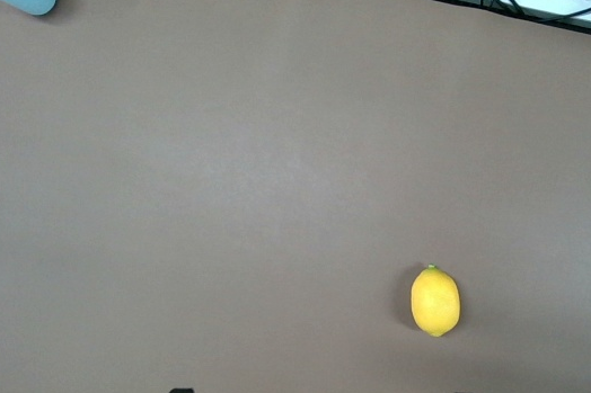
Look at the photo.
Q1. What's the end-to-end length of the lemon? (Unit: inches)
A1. 3.5 inches.

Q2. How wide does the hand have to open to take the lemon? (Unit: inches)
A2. 2.4 inches.

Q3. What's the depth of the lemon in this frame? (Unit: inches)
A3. 21.8 inches.

